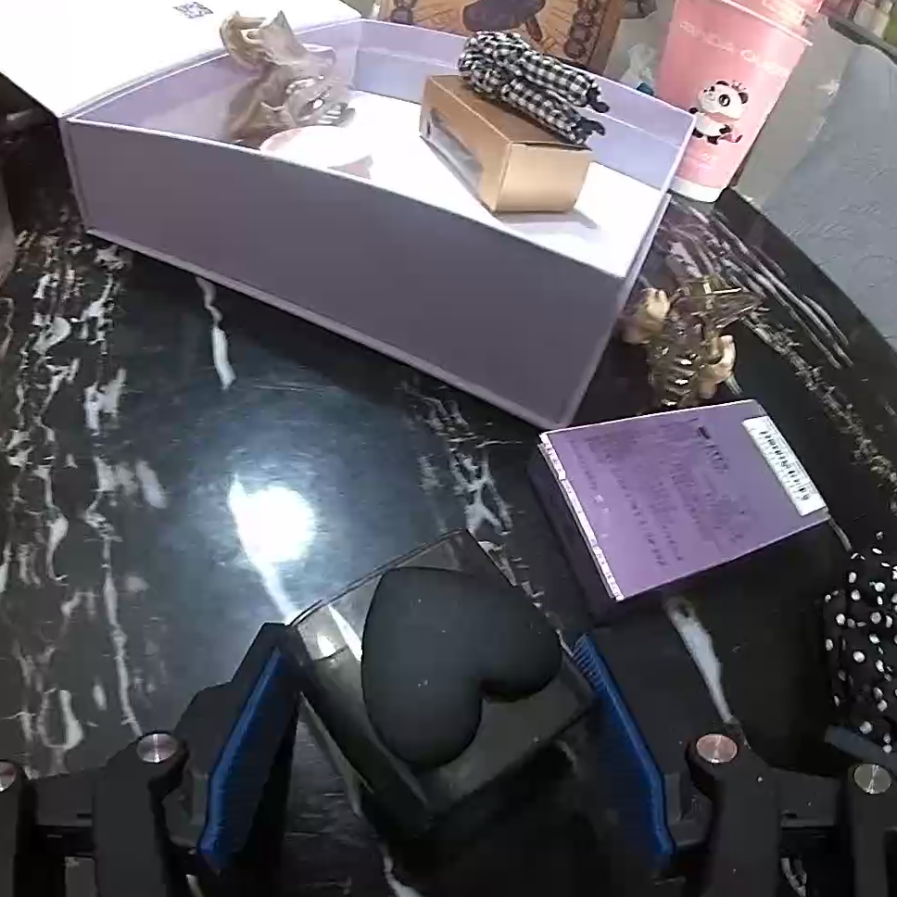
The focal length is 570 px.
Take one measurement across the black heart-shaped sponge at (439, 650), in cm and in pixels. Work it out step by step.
Real size ≈ 2.7 cm
Edge pixels: (380, 579), (483, 703)
Size in pixels = √((483 − 380)² + (703 − 579)²) = 161 px
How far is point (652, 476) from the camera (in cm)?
14.7
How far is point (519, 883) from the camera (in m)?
0.10
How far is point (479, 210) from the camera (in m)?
0.23
